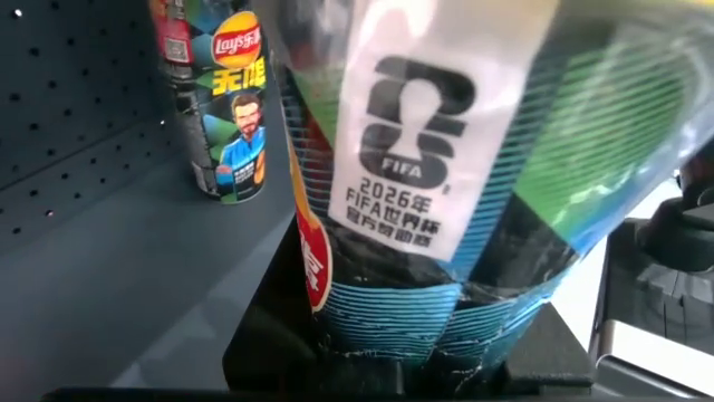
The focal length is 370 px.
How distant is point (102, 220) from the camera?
325 mm

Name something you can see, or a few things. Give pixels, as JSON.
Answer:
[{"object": "held can", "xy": [447, 168]}]

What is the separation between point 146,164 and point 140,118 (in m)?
0.050

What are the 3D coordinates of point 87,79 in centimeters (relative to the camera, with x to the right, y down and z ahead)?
(-21.4, -9.8, 28.6)

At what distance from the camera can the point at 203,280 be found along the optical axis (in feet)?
0.995

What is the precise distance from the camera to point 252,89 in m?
0.304

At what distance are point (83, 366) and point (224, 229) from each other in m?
0.145

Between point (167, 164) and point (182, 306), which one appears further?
point (167, 164)

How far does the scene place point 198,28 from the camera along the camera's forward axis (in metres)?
0.244

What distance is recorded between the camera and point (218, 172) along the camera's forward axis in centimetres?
33.1

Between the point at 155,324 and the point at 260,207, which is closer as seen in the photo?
the point at 155,324

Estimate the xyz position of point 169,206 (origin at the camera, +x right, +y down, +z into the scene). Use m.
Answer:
(-0.182, 0.001, 0.349)

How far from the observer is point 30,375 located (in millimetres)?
234

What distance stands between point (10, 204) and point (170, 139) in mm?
142

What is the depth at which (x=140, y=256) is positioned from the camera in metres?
0.307

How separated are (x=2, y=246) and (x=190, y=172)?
0.157m

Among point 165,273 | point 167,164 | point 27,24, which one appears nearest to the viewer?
point 27,24

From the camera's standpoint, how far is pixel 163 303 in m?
0.284
